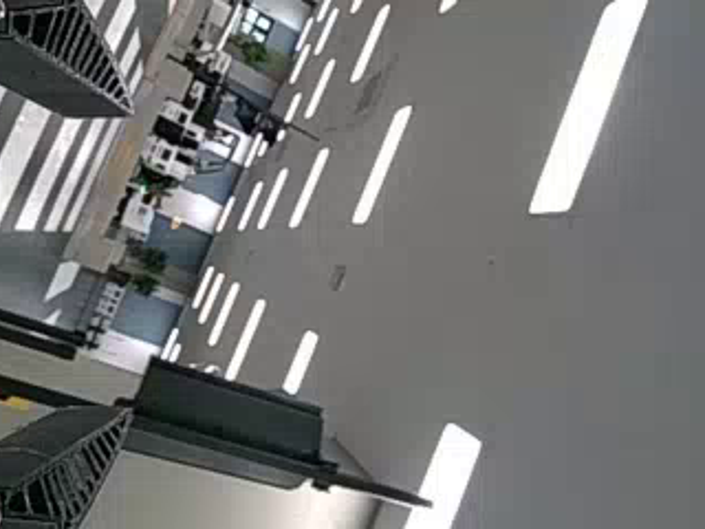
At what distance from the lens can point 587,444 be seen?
5.961 ft

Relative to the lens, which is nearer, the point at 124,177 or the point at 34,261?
the point at 34,261

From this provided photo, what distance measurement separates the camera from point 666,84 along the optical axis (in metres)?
2.145

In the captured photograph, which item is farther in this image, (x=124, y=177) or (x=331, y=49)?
(x=331, y=49)

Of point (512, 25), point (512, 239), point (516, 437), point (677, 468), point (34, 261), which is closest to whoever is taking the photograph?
point (677, 468)

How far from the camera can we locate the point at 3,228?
3096 mm

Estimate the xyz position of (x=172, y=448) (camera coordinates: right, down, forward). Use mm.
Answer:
(-614, 630, 1581)

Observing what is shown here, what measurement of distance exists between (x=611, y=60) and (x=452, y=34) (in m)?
2.151

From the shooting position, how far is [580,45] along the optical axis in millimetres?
2744

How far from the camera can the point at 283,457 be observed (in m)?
1.680

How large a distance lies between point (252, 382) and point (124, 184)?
3118 millimetres

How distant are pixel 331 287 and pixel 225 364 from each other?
3070 mm

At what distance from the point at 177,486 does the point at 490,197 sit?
2316mm

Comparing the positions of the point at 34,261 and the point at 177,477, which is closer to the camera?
the point at 177,477

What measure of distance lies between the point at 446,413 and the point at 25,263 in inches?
147.56

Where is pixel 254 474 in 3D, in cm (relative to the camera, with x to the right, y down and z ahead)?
(-35.8, 76.7, 170.9)

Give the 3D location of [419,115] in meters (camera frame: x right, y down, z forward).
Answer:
(0.585, -1.320, 4.276)

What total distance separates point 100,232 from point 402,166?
4.236m

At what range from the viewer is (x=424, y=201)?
11.840 ft

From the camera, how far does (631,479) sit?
64.86 inches

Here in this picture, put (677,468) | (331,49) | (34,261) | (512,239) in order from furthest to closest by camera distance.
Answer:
(331,49) → (34,261) → (512,239) → (677,468)

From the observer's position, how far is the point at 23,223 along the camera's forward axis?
3467 millimetres

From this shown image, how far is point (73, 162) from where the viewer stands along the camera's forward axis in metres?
4.147
